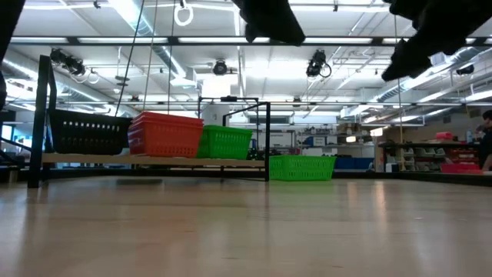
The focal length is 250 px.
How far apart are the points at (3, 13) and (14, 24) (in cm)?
2.0
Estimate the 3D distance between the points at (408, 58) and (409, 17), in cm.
10.5
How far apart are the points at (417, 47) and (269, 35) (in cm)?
20.1
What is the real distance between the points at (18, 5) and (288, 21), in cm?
42.7
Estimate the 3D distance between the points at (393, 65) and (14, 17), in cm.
56.9
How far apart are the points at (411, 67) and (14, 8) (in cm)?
61.0
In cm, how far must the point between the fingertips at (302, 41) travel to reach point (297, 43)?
0.8
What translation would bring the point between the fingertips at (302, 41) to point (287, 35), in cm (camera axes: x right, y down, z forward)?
-2.4, -0.5, -0.8
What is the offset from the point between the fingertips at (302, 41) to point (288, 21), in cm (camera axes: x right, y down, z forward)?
-2.4, -2.0, -1.9
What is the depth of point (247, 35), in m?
0.442
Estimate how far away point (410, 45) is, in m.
0.310
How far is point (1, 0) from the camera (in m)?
0.375
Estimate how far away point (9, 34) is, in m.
0.398
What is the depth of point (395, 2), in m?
0.361
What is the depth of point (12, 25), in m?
0.398
